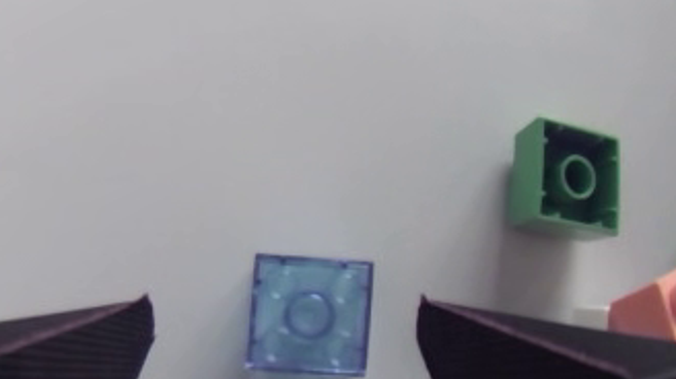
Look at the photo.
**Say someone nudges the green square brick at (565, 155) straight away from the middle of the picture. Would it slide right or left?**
right

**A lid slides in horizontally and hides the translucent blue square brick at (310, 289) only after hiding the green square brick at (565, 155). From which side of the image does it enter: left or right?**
right

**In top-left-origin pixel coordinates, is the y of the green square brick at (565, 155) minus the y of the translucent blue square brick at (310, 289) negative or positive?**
negative

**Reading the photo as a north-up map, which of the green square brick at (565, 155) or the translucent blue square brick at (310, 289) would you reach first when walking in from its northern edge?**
the green square brick

